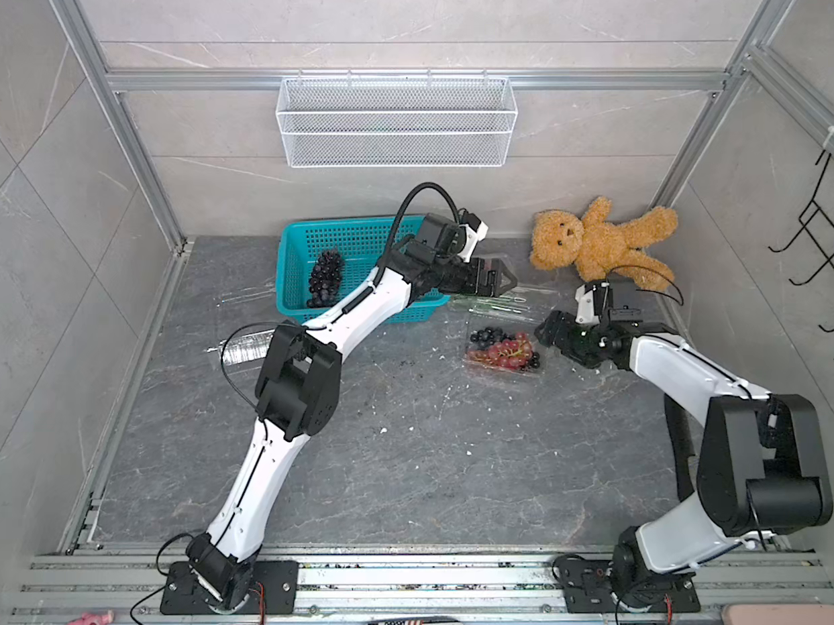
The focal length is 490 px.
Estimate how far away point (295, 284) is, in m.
1.084
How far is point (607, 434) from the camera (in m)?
0.915
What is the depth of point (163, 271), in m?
1.233
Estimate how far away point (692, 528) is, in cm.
55.3
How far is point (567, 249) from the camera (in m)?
1.117
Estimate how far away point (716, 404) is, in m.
0.478
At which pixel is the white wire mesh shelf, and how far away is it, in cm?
(321, 129), 90.0 cm
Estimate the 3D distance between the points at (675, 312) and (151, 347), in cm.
119.5
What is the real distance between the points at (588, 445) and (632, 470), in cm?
8.0
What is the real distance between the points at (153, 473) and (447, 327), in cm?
62.7
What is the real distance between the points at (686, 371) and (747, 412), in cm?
9.7
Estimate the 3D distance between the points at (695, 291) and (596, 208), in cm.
28.3
